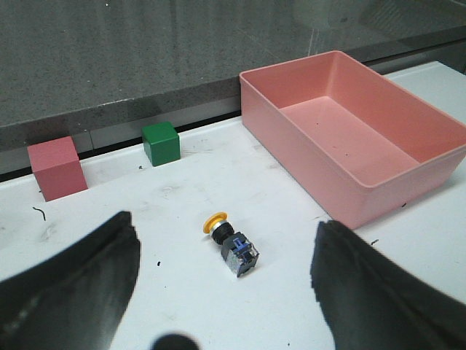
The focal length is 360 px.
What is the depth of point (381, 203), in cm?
48.2
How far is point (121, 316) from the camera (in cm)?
9.7
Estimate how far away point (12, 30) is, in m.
0.723
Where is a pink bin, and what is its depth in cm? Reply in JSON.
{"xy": [361, 142], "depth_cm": 65.5}
